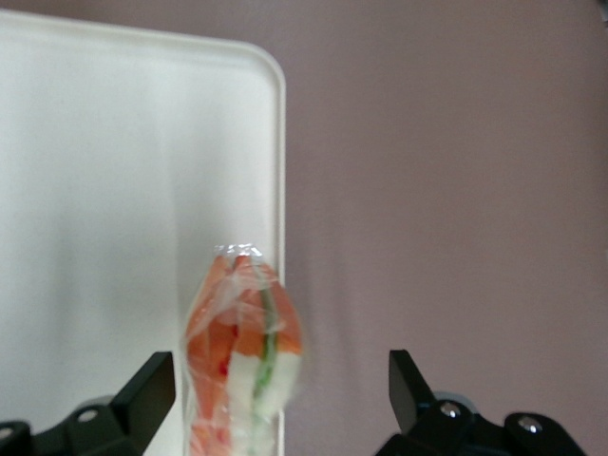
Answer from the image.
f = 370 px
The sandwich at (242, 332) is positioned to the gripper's left.
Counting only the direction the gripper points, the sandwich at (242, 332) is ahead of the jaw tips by 1.3 centimeters.
